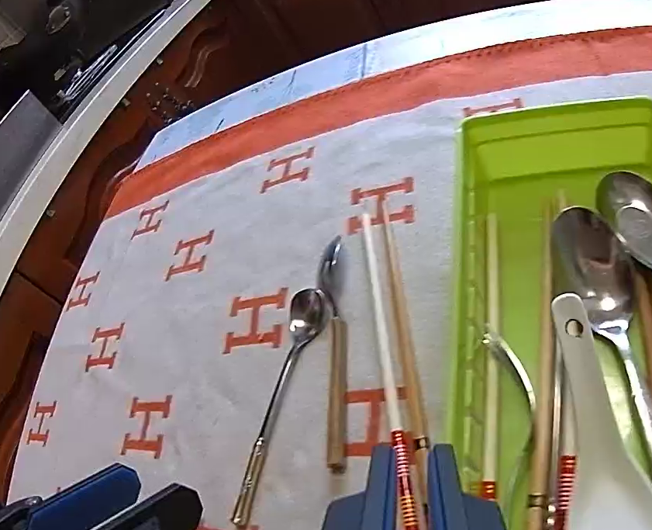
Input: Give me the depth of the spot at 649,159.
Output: 229 mm
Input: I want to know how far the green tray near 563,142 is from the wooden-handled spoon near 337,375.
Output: 186 mm
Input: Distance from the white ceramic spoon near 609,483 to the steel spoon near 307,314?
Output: 188 mm
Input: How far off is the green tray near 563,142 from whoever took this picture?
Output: 247 mm
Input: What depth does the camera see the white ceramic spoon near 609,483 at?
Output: 143 mm
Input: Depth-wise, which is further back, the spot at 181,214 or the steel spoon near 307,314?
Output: the spot at 181,214
